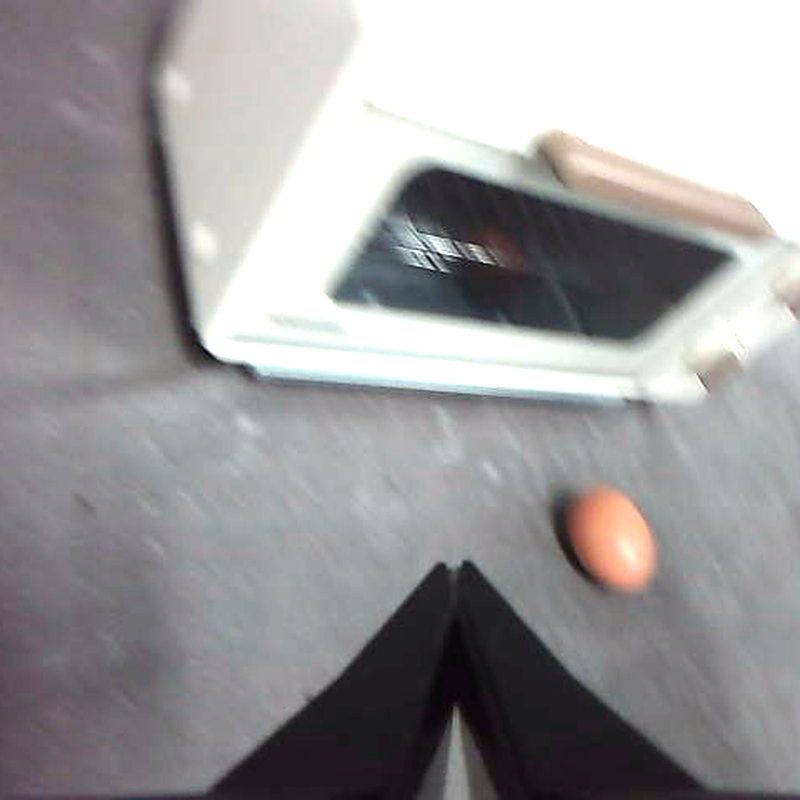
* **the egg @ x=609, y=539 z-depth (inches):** 16.7
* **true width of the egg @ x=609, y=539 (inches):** 1.9
